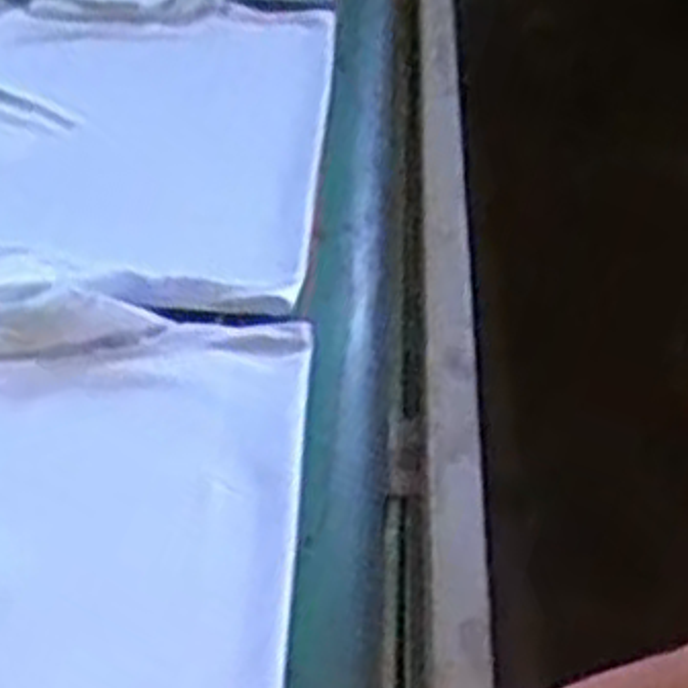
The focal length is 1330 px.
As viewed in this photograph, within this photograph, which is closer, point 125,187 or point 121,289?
point 121,289

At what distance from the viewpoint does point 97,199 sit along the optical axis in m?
1.068

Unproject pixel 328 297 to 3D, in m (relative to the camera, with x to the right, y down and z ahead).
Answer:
(-0.010, -0.032, 0.990)

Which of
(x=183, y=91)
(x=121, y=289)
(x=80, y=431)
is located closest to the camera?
(x=80, y=431)

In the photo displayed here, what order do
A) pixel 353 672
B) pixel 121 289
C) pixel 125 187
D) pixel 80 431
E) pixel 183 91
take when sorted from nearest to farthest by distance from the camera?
1. pixel 353 672
2. pixel 80 431
3. pixel 121 289
4. pixel 125 187
5. pixel 183 91

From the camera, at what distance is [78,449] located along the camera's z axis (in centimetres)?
83.8

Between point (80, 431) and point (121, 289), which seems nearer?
point (80, 431)

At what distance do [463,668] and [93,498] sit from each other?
0.807 feet

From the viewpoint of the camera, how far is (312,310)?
974 mm

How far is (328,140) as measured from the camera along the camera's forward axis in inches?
45.42

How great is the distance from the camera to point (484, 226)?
267.2 centimetres

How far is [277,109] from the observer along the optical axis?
1229 mm

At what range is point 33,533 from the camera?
782 mm

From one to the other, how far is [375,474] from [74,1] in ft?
2.308

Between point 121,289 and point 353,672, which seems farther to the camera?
point 121,289

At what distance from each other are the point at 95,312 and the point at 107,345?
1.08 inches

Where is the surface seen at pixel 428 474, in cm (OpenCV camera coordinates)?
(5.6, 8.5, 86.7)

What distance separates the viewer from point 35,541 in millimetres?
778

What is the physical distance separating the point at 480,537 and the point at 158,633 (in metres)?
0.212

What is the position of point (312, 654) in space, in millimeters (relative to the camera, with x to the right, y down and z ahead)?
(-18, 177, 746)

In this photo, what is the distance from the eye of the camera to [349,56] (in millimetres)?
1302

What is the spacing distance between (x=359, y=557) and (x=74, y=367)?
235mm

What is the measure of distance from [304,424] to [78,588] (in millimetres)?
187
